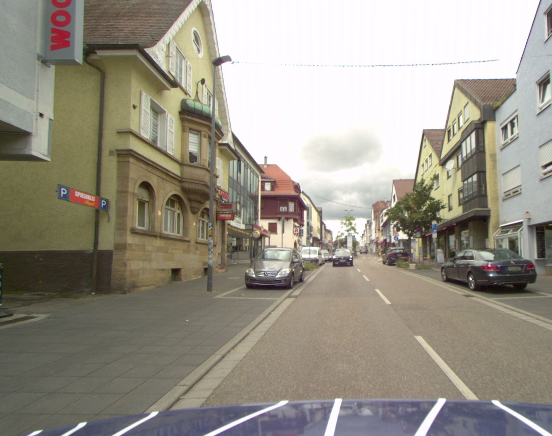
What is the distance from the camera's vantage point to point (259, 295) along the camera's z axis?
10.8 metres

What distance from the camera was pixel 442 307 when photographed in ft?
24.7

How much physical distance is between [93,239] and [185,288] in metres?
3.49

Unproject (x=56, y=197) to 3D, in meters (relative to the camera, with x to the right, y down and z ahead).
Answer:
(-5.38, -0.44, 9.27)

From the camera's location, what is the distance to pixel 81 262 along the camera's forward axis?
1090 cm

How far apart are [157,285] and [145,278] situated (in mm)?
743

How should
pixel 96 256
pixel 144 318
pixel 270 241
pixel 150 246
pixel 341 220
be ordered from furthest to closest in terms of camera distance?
pixel 341 220, pixel 270 241, pixel 150 246, pixel 96 256, pixel 144 318

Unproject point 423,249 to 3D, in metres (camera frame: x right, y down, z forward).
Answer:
(16.59, 3.46, 31.40)

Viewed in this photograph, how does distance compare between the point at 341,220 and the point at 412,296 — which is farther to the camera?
the point at 341,220

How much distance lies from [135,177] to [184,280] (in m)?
4.87

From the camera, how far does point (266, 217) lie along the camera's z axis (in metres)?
46.2

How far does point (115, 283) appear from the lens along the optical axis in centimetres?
1059

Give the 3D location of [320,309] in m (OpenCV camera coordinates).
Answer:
(1.26, 2.49, 8.10)

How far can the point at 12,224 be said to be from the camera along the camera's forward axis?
11577mm

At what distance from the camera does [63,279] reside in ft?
35.9

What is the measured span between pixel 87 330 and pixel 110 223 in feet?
15.6

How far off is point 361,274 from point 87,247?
13.3m

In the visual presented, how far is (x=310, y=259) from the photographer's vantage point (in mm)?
24345

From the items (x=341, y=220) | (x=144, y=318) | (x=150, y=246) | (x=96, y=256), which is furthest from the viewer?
(x=341, y=220)

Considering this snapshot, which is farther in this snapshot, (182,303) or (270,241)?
(270,241)

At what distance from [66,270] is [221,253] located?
875 centimetres

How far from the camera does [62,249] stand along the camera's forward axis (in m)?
11.2

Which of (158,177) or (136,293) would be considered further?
(158,177)
